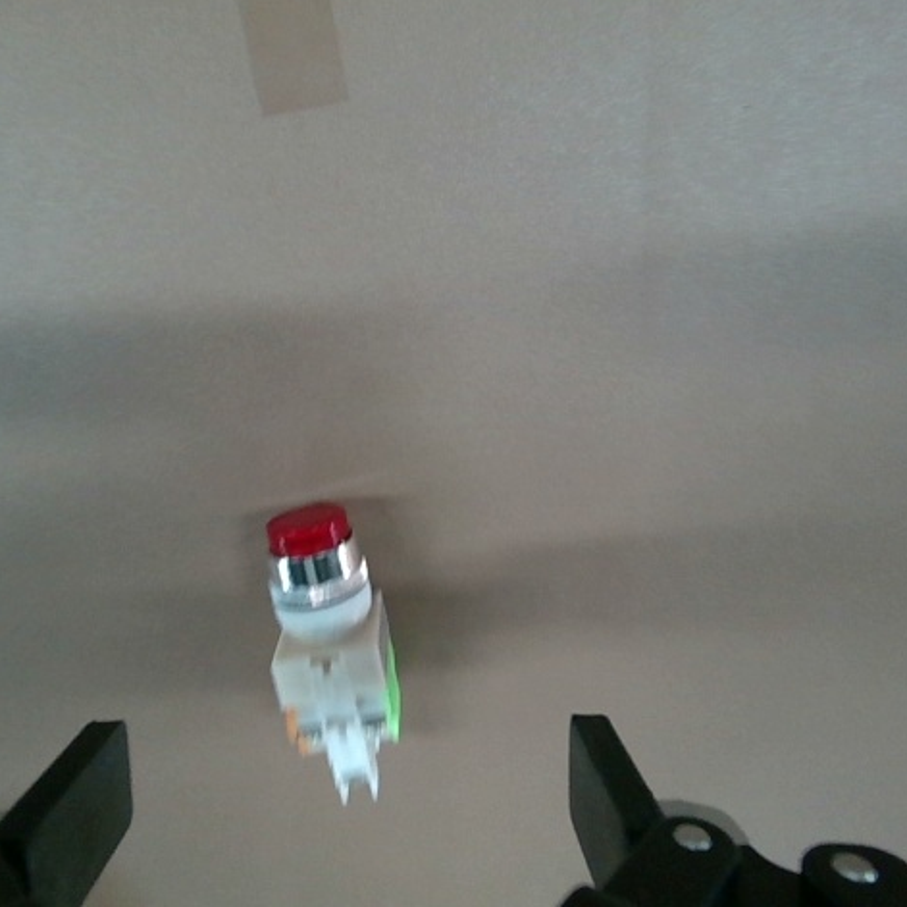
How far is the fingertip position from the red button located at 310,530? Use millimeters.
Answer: about 60 mm
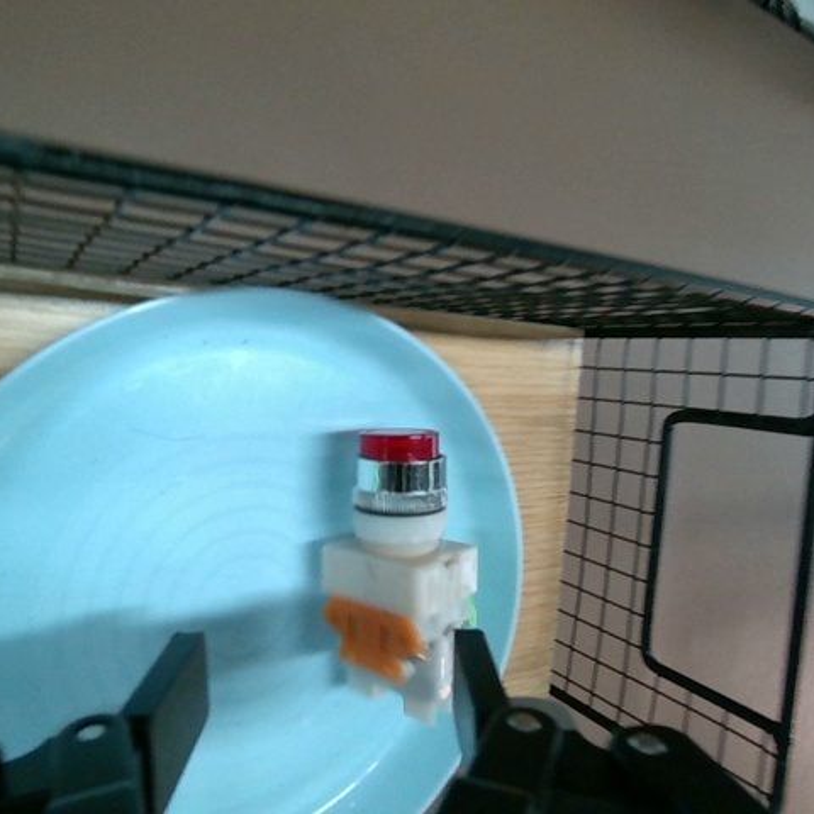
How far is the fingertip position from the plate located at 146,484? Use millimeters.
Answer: about 68 mm
